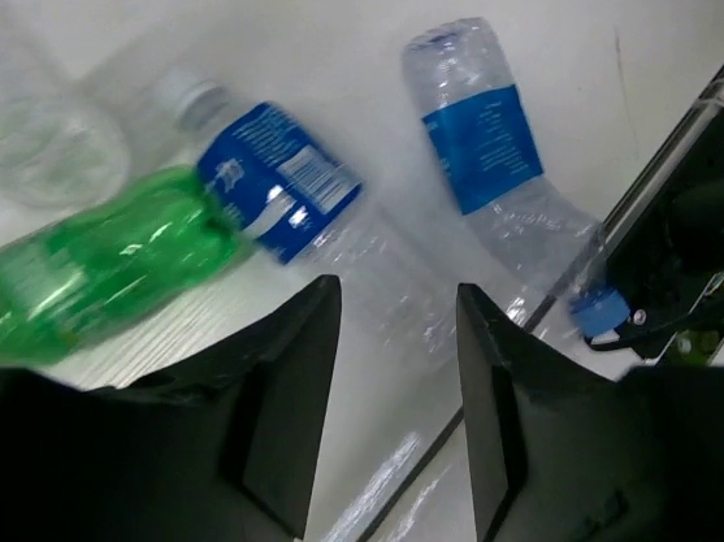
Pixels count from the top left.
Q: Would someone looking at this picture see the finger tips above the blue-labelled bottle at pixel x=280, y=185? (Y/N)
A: N.
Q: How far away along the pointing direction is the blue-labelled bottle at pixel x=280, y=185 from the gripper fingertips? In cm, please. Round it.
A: Something like 9 centimetres.
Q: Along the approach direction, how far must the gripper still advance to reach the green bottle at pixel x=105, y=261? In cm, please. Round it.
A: 5 centimetres.
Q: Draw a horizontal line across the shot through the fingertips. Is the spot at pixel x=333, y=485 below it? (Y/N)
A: Y.
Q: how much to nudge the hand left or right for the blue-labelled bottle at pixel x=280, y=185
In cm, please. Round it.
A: That's 6 centimetres left.
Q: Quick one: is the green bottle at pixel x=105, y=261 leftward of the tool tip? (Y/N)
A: Y.
